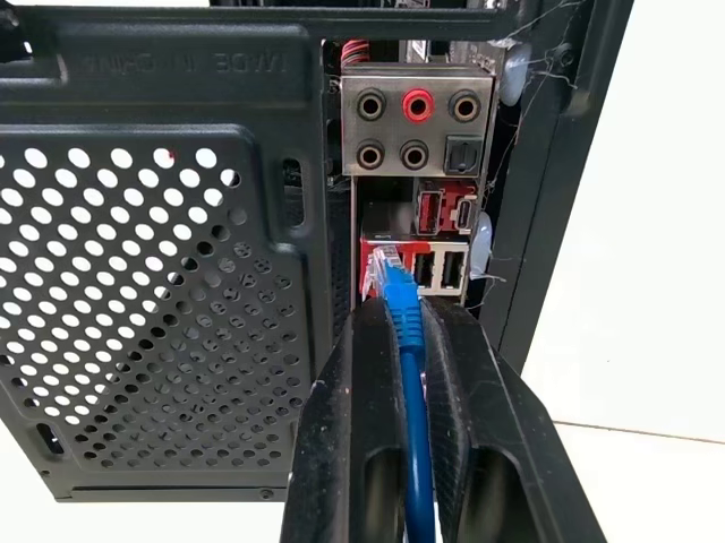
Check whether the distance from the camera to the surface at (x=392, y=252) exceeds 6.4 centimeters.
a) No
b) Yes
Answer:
b
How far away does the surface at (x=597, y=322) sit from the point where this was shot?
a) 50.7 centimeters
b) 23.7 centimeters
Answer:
b
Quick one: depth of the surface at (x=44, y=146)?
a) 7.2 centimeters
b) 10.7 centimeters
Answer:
b
